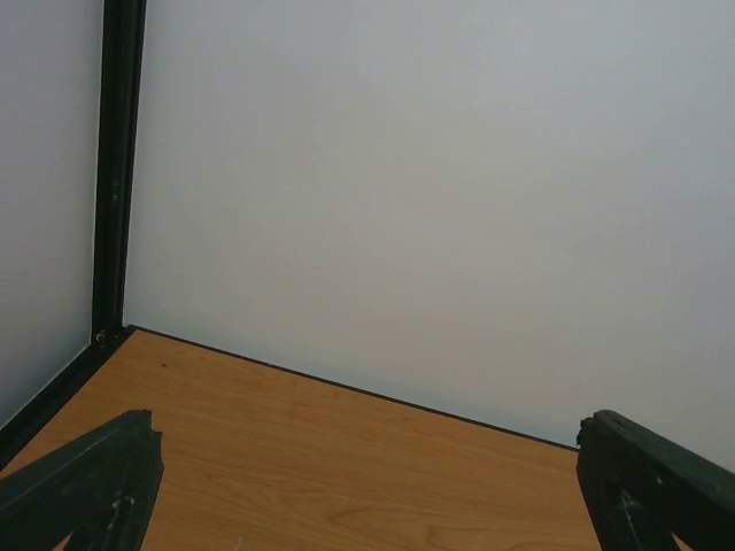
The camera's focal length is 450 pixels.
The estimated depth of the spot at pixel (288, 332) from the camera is 25.4 in.
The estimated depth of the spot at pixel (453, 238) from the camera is 22.6 in.
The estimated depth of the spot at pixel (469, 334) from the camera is 25.0 in.
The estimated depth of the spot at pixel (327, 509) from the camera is 18.5 in.
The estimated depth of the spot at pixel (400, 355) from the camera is 25.7 in.
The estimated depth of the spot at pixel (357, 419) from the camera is 23.8 in.
